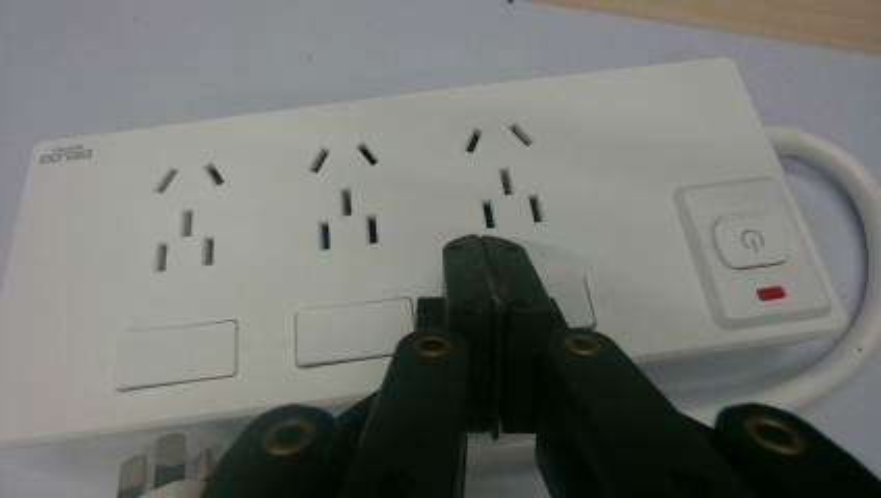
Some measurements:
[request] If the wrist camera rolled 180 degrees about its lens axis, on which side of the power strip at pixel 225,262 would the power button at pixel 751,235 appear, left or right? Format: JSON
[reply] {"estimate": "left"}
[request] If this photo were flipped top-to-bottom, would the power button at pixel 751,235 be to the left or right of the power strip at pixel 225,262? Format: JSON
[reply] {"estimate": "right"}
